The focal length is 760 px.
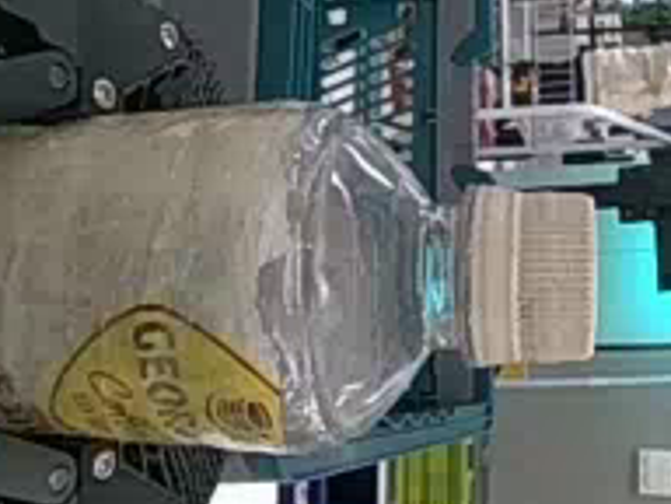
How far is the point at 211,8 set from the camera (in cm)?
23.8

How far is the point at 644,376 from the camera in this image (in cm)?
191.2

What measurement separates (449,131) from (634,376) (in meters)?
1.725

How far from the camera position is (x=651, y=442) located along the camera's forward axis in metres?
1.977

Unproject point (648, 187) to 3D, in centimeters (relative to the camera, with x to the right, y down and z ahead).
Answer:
(59.4, -12.6, 137.1)

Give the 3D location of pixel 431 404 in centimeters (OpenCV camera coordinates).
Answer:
(6.4, 10.1, 50.1)

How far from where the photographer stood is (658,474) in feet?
6.398

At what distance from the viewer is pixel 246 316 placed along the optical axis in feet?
0.392

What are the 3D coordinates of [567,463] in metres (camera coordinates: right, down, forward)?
(0.654, 0.603, 2.062)

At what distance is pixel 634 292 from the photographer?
6.826 feet

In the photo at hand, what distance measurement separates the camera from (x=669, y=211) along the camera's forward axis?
4.515 feet

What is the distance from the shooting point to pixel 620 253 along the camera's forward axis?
2115mm

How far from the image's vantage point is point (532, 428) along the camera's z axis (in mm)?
2123
